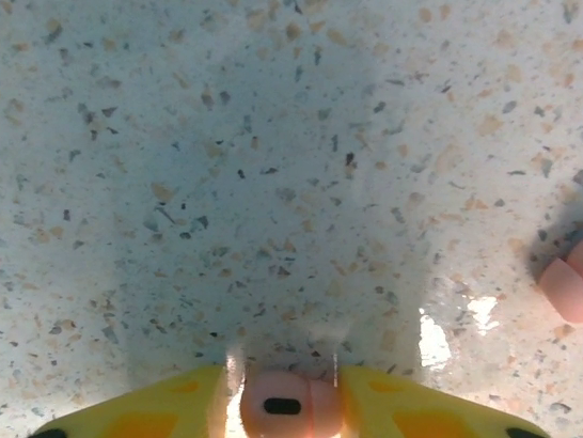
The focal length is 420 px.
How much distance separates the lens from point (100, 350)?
0.090 meters

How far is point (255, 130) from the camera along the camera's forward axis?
0.078 metres

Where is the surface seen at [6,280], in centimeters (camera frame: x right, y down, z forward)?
(-6.0, 1.3, 8.5)

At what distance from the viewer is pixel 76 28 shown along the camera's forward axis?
0.073 meters

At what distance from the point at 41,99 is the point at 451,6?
7.5 centimetres

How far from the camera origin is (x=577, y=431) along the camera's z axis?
0.315 ft

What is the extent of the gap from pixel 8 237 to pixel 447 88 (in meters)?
0.090

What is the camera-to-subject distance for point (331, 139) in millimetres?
78

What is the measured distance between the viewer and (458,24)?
0.073m

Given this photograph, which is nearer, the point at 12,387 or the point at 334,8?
the point at 334,8

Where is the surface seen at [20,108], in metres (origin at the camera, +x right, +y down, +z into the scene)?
(-0.051, -0.021, 0.076)

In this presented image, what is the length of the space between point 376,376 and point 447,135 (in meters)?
0.048

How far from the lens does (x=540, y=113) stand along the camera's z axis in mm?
77

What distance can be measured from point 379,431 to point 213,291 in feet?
0.136

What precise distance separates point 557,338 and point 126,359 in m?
0.093

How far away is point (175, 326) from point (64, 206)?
0.033 meters

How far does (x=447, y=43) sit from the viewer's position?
0.242 ft

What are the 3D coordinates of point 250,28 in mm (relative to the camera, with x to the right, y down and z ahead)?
(-7, -33, 73)

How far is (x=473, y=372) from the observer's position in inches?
3.61
